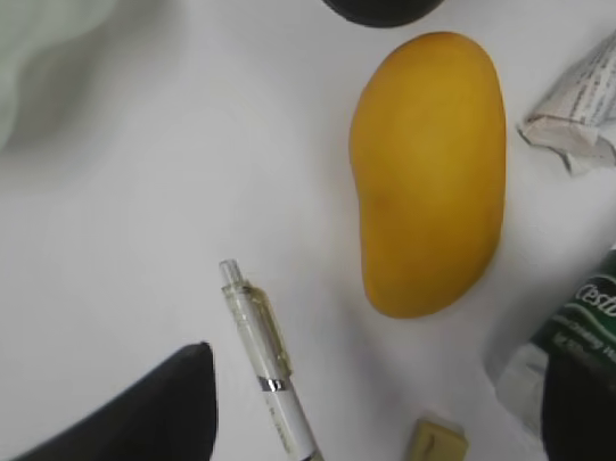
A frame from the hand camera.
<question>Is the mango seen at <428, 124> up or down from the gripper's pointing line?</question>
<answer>In the gripper frame, the vertical direction toward the mango seen at <428, 124> is up.</answer>
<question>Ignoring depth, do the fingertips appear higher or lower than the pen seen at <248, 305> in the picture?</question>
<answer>In the picture, the fingertips appear lower than the pen seen at <248, 305>.</answer>
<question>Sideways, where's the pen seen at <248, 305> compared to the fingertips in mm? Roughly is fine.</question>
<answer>For the fingers to line up with the pen seen at <248, 305>, the hand should shift 54 mm to the left.</answer>
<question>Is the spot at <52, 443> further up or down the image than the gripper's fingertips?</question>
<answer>The spot at <52, 443> is further down in the image.</answer>
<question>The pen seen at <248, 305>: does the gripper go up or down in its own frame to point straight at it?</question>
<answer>To aim directly at the pen seen at <248, 305>, the end effector must shift, in its own frame, down.</answer>
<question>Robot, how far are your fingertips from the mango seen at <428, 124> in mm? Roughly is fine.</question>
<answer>The distance separating the mango seen at <428, 124> from the fingertips is 114 mm.</answer>
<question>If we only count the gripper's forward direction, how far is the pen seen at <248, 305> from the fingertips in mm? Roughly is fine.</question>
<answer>The axial distance from the jaws to the pen seen at <248, 305> is 118 mm.</answer>
